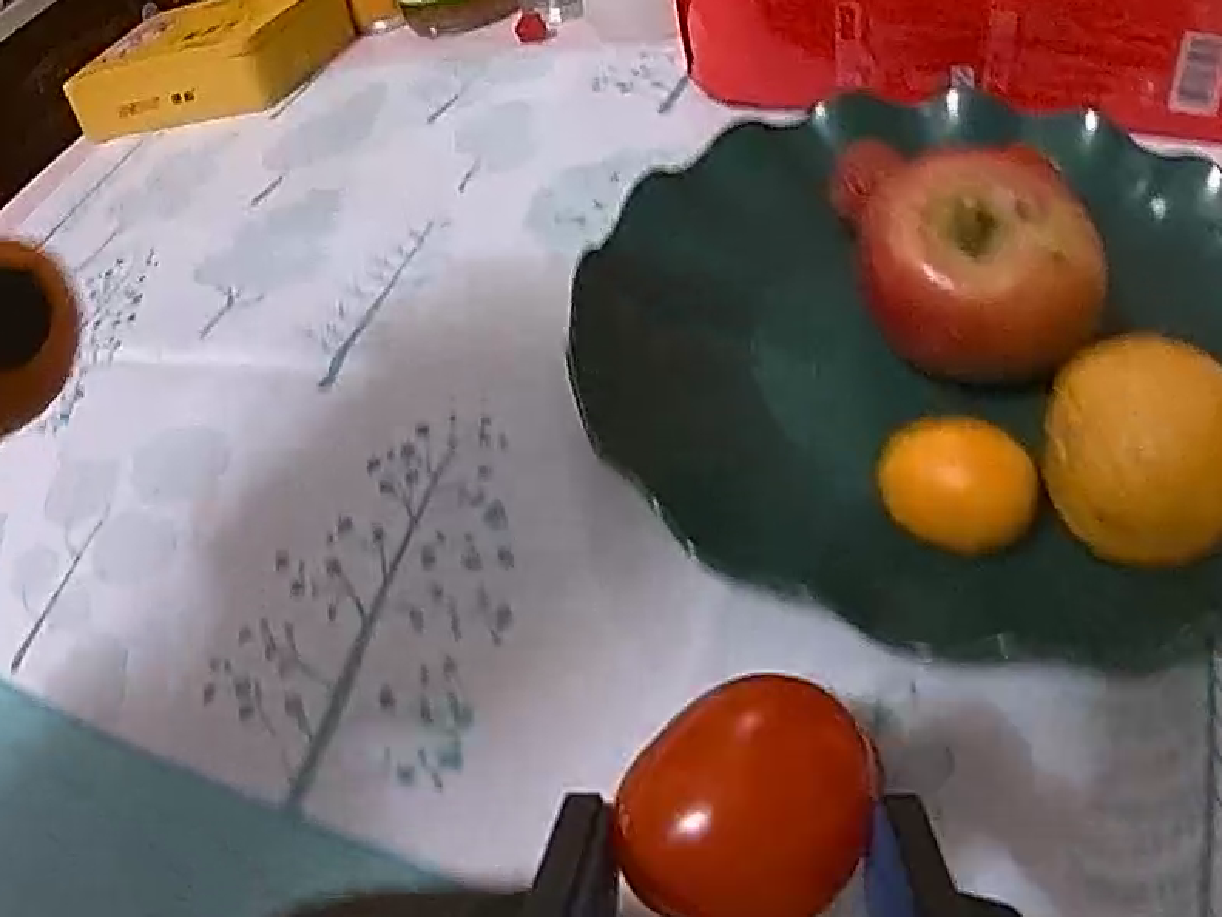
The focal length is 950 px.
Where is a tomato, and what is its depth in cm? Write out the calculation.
Location: (746, 806)
Opposite edges: (656, 734), (848, 886)
Size in the image = √((848 - 656)² + (886 - 734)²) = 245 px
Real size ≈ 3.0 cm
Depth = focal length × real size / size in the image = 950 × 3.0 / 245 = 11.6 cm
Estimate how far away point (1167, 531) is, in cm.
19.5
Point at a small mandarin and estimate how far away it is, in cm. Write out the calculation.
Location: (957, 479)
Opposite edges: (877, 486), (1039, 486)
Size in the image = 1039 - 877 = 162 px
Real size ≈ 3.8 cm
Depth = focal length × real size / size in the image = 950 × 3.8 / 162 = 22.3 cm
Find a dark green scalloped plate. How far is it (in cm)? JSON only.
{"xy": [738, 378], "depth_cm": 26.3}
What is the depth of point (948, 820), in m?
0.19
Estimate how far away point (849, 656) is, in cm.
21.7
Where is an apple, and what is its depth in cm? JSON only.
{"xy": [980, 263], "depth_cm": 21.5}
